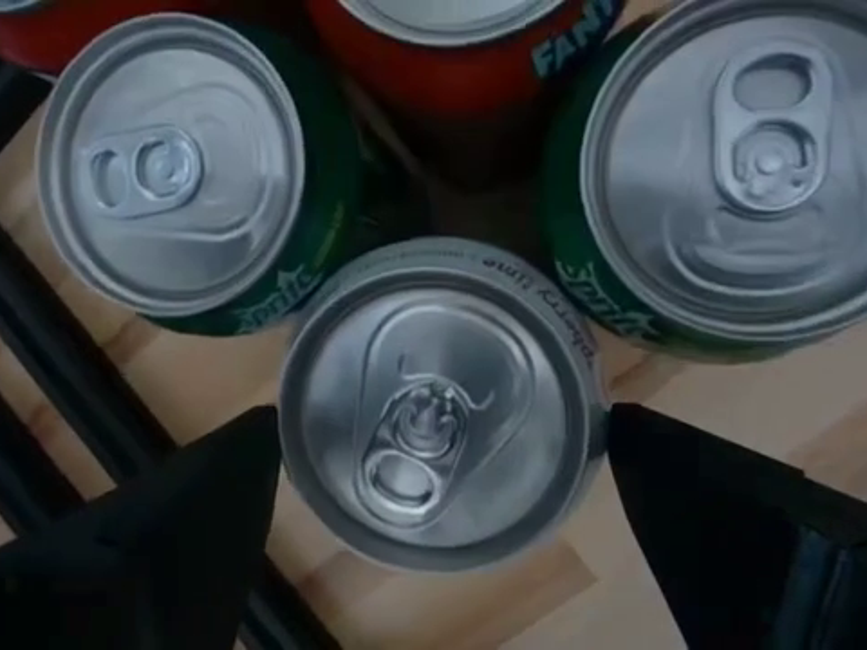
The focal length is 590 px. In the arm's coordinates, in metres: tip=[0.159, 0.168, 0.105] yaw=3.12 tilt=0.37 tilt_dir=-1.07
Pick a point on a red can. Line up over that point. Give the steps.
Red can: at (459, 62)
Where the gripper would land: (439, 433)
Error right in the picture ~ 0.004 m
Error up in the picture ~ 0.065 m
Picture right, in the arm's axes = (cos(yaw), sin(yaw)) = (cos(3.12), sin(3.12)) = (-1.000, 0.022)
Picture up, in the arm's axes = (-sin(yaw), cos(yaw)) = (-0.022, -1.000)
Move = error right * picture right + error up * picture up = 0.004 * (-1.000, 0.022) + 0.065 * (-0.022, -1.000) = (-0.005, -0.065) m
New position = tip + move = (0.159, 0.168) + (-0.005, -0.065) = (0.154, 0.103) m
Distance to move = sqrt((-0.005)**2 + (-0.065)**2) = 0.065 m
Lined up before moving (within 0.02 m)? 0.065 >= 0.02, so no
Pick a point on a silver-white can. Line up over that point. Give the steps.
Silver-white can: at (443, 396)
Where the gripper would land: (439, 433)
Error right in the picture ~ 0.001 m
Error up in the picture ~ 0.008 m
Picture right, in the arm's axes = (cos(yaw), sin(yaw)) = (cos(3.12), sin(3.12)) = (-1.000, 0.022)
Picture up, in the arm's axes = (-sin(yaw), cos(yaw)) = (-0.022, -1.000)
Move = error right * picture right + error up * picture up = 0.001 * (-1.000, 0.022) + 0.008 * (-0.022, -1.000) = (-0.001, -0.008) m
New position = tip + move = (0.159, 0.168) + (-0.001, -0.008) = (0.158, 0.160) m
Distance to move = sqrt((-0.001)**2 + (-0.008)**2) = 0.008 m
Lined up before moving (within 0.02 m)? 0.008 < 0.02, so yes
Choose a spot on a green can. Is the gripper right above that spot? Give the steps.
Green can: at (206, 168)
Where the gripper would land: (439, 433)
Error right in the picture ~ -0.041 m
Error up in the picture ~ 0.048 m
Picture right, in the arm's axes = (cos(yaw), sin(yaw)) = (cos(3.12), sin(3.12)) = (-1.000, 0.022)
Picture up, in the arm's axes = (-sin(yaw), cos(yaw)) = (-0.022, -1.000)
Move = error right * picture right + error up * picture up = -0.041 * (-1.000, 0.022) + 0.048 * (-0.022, -1.000) = (0.040, -0.049) m
New position = tip + move = (0.159, 0.168) + (0.040, -0.049) = (0.199, 0.119) m
Distance to move = sqrt(0.040**2 + (-0.049)**2) = 0.063 m
Lined up (within 0.02 m)? 0.063 >= 0.02, so no
